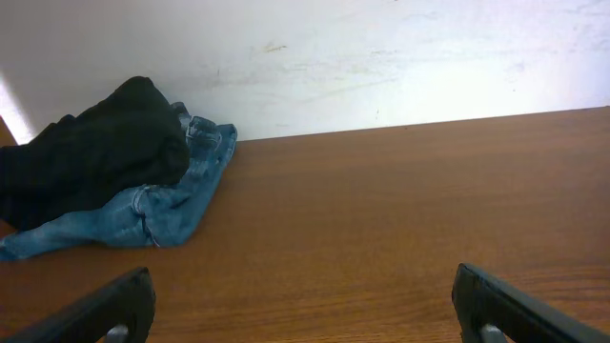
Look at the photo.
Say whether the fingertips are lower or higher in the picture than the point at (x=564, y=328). higher
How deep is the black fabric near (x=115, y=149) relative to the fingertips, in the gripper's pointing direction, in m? around 0.262 meters
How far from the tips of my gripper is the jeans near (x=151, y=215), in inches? around 11.7 inches
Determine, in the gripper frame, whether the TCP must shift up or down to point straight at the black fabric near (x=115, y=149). down
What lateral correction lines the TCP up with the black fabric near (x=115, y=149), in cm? 22.2 centimeters to the left
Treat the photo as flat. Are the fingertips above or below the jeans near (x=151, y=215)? below
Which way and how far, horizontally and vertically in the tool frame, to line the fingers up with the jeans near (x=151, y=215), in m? 0.170 meters to the left, 0.120 meters down
